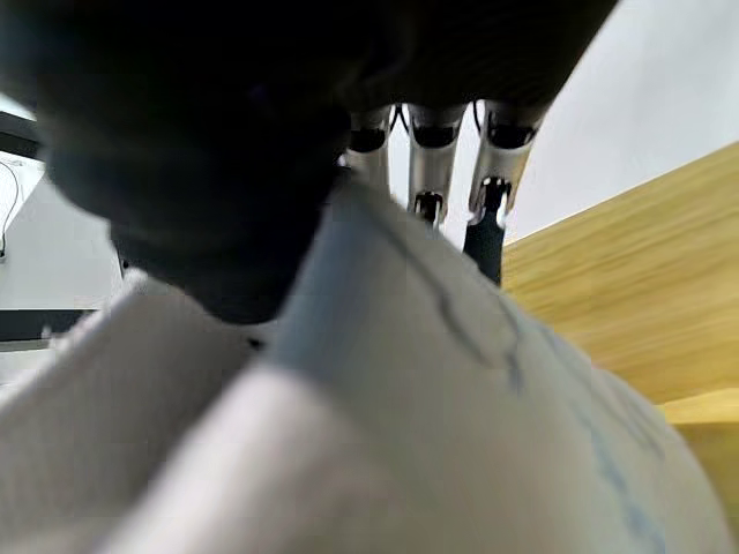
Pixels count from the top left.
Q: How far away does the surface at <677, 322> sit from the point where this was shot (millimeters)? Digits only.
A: 131
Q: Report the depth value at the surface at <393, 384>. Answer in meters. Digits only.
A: 0.055
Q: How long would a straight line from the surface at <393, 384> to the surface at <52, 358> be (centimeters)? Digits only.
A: 5.9
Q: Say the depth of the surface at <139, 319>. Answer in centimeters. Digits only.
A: 6.6
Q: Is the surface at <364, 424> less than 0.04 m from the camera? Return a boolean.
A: false
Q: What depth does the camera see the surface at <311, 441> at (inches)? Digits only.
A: 1.9
